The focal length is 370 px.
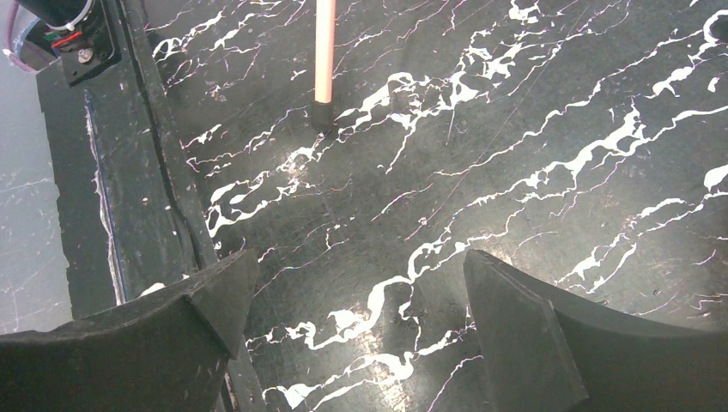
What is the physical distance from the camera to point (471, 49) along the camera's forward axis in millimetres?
303

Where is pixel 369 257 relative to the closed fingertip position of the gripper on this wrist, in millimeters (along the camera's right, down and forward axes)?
(5, 16, 127)

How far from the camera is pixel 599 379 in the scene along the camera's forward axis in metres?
0.065

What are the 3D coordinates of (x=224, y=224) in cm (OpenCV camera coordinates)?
(-12.0, 1.2, 31.8)

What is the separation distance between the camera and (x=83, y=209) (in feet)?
1.197

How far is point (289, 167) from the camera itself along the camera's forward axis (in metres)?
0.316

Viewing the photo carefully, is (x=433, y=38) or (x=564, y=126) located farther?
(x=433, y=38)

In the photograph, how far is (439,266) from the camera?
10.27 inches

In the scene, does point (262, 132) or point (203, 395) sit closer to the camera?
point (203, 395)

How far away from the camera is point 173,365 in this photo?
85 mm

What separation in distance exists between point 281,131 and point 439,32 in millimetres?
161

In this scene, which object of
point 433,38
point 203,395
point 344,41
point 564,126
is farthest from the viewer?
point 344,41

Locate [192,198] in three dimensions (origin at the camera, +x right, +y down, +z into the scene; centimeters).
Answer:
(-15.6, -1.0, 33.7)

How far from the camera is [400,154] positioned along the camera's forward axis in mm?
293

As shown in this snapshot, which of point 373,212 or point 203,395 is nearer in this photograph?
point 203,395

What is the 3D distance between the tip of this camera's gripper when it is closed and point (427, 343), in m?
0.130

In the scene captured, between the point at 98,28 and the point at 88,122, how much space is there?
125 mm

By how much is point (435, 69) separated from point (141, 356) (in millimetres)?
294

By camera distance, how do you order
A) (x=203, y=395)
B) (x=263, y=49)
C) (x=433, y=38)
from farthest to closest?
(x=263, y=49)
(x=433, y=38)
(x=203, y=395)

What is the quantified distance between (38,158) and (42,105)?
7.2 centimetres

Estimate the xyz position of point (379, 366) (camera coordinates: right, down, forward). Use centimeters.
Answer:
(1.0, 10.7, 25.3)

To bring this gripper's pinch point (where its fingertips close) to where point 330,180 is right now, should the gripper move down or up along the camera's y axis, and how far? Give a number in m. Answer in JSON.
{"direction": "up", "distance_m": 0.043}

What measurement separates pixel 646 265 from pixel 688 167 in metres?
0.071

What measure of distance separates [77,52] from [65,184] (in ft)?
0.551

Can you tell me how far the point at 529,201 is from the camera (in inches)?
10.14

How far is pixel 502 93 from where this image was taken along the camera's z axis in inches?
11.23

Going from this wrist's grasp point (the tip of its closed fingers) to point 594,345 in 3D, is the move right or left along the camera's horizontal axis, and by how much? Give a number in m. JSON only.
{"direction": "right", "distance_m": 0.043}
